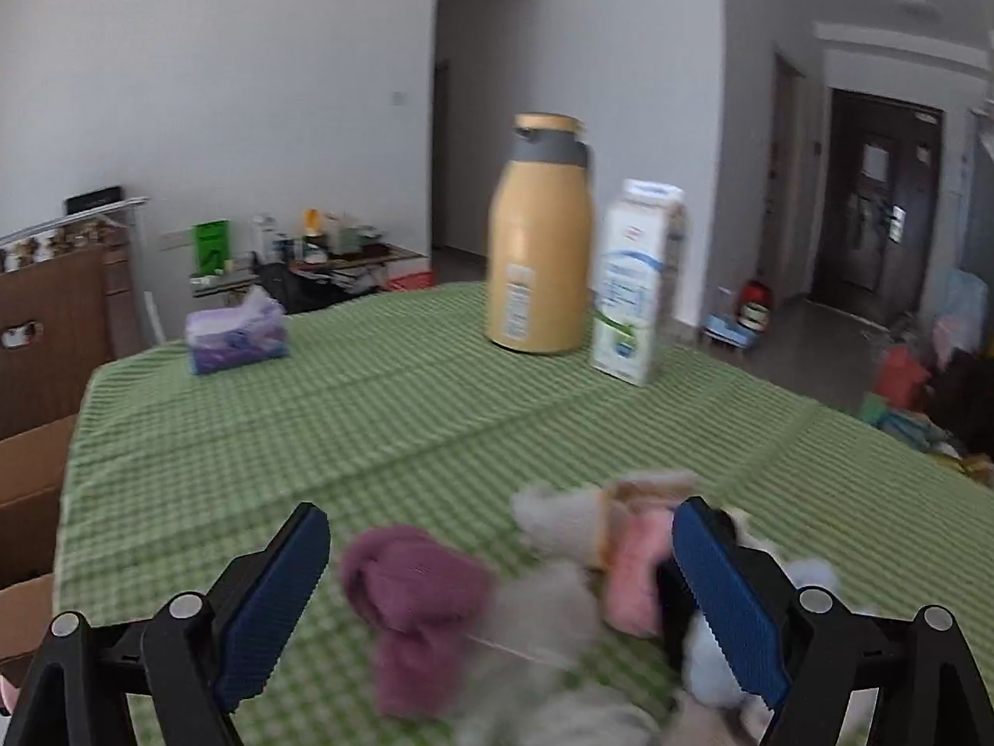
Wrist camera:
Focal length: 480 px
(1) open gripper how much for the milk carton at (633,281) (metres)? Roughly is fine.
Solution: About 0.09 m across.
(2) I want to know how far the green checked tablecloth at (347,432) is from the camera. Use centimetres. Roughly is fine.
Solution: It's roughly 45 cm from the lens.
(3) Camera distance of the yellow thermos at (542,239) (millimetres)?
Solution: I'd estimate 583 mm.
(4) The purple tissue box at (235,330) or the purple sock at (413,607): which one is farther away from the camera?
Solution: The purple tissue box lies farther out.
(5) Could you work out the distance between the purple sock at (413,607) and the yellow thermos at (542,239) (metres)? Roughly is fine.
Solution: It comes to 0.47 m.
